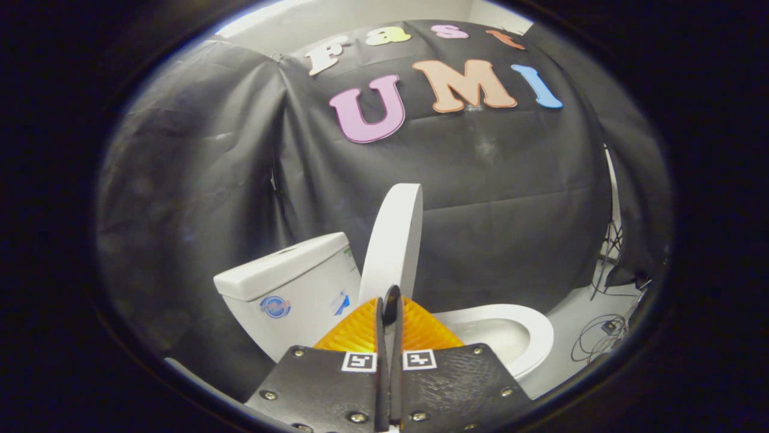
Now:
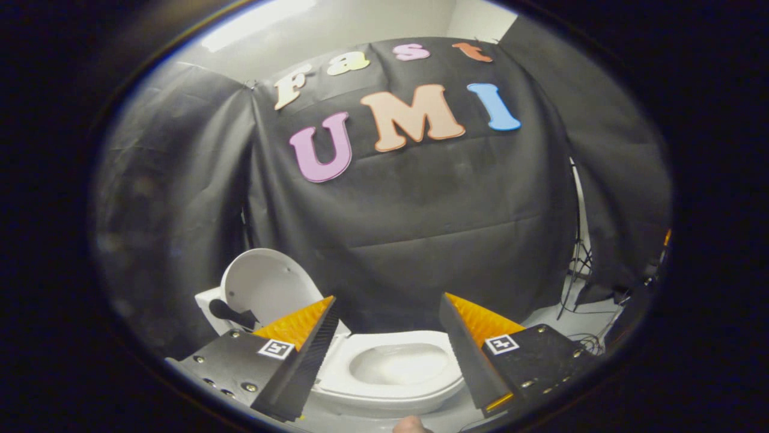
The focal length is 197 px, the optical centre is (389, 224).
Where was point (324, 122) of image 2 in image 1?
[371, 84]
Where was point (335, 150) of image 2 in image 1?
[385, 110]
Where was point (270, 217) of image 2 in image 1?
[306, 181]
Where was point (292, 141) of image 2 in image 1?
[332, 102]
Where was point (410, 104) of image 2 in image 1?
[462, 74]
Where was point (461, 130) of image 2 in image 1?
[514, 102]
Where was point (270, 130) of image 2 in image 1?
[303, 95]
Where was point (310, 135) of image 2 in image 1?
[355, 96]
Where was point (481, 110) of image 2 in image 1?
[527, 88]
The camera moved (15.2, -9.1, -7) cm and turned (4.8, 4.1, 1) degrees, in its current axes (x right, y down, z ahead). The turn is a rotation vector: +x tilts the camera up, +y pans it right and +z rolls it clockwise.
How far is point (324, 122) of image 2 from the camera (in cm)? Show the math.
Match in image 1: (371, 84)
Lens distortion: too large to triangulate
Depth by eye ≈ 72.5 cm
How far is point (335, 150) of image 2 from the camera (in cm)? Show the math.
Match in image 1: (385, 110)
Lens distortion: too large to triangulate
Depth by eye ≈ 74.5 cm
